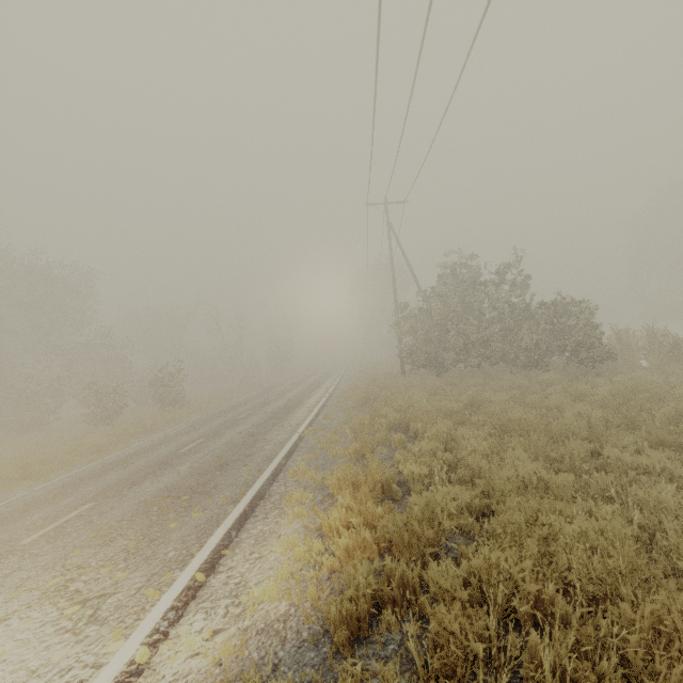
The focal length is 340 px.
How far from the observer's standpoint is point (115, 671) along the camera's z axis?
3.13 meters

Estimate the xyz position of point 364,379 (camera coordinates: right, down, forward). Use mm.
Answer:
(1743, 2877, 25938)

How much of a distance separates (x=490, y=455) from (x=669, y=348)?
10.5 metres

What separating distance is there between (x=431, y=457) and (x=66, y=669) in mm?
5845

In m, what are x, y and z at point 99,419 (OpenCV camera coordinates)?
(-14.29, 4.64, 20.19)

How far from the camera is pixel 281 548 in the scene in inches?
193

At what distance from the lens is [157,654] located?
3.37 m

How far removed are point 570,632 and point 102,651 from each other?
4321mm

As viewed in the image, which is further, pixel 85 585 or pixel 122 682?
pixel 85 585

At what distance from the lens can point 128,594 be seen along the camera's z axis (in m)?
4.16

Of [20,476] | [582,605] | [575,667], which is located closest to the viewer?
[575,667]

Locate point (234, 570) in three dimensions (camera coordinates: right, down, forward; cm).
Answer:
(-144, 308, 460)

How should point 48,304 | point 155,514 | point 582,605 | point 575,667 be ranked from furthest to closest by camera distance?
point 48,304 → point 155,514 → point 582,605 → point 575,667

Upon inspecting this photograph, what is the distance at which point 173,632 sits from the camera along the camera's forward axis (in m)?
3.63

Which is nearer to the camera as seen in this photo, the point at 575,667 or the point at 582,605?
the point at 575,667

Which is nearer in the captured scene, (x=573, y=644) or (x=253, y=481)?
(x=573, y=644)

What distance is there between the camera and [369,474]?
6.11 metres

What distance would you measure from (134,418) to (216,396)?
8.25 meters

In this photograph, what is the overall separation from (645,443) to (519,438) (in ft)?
7.30

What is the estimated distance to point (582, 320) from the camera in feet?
47.0

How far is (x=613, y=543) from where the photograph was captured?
3740 millimetres

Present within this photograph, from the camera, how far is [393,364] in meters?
32.3
